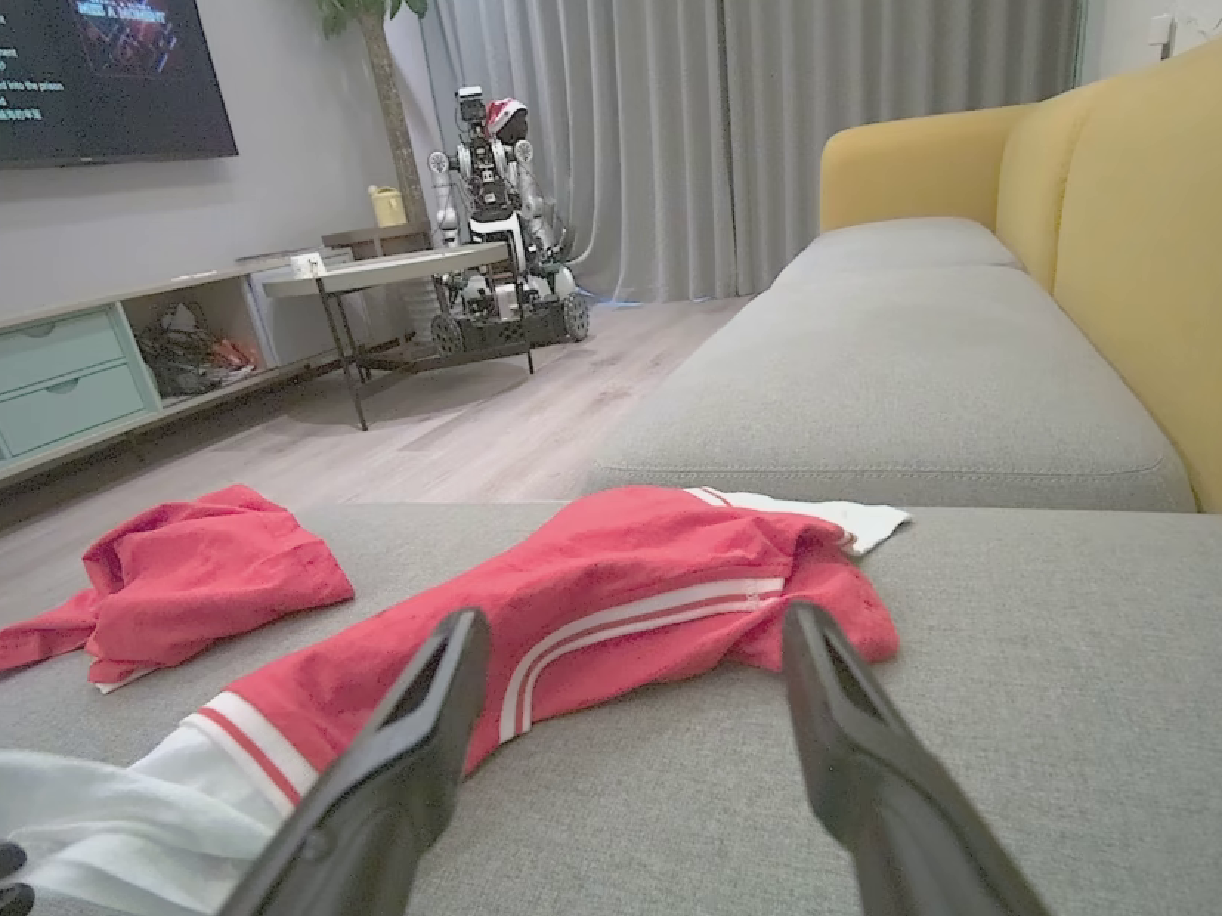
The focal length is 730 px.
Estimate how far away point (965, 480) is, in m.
0.58
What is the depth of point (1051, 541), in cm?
37.9
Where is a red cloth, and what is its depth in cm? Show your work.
Pixel: (639, 596)
Opposite edges: (190, 723), (841, 549)
Span in the image = sqrt((841 - 190)^2 + (723 - 549)^2) = 674 px
Physical span: about 27.3 cm
Distance from the camera = focal length * physical span / span in the image = 730 * 27.3 / 674 = 29.6 cm
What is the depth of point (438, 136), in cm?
295.6
